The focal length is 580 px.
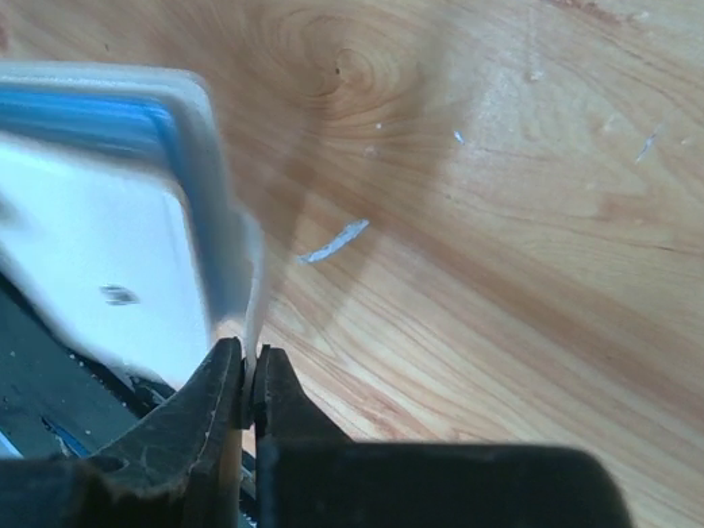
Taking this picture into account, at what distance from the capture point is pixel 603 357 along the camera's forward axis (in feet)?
0.539

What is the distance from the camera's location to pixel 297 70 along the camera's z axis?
189 millimetres

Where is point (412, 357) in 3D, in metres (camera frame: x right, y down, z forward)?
(0.019, 0.031, 0.195)

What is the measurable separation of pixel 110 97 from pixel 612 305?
0.134m

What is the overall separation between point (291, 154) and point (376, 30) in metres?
0.049

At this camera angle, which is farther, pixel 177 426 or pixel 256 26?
pixel 256 26

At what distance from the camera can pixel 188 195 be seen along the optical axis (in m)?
0.125

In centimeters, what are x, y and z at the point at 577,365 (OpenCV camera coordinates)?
(6.2, 2.8, 16.9)

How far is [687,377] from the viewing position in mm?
156

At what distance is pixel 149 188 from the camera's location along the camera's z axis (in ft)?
0.376

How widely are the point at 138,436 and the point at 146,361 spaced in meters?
0.102

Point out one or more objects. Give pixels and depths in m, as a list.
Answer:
- black bar (53, 389): 0.326 m
- card holder (99, 232): 0.130 m
- tabletop (587, 166): 0.155 m

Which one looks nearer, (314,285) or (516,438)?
(516,438)

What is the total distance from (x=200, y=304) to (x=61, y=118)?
0.054 m

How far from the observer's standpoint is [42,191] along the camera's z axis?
0.123 meters

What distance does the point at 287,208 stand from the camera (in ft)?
0.672

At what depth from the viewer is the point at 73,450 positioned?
0.329 meters

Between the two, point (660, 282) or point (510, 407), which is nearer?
point (660, 282)
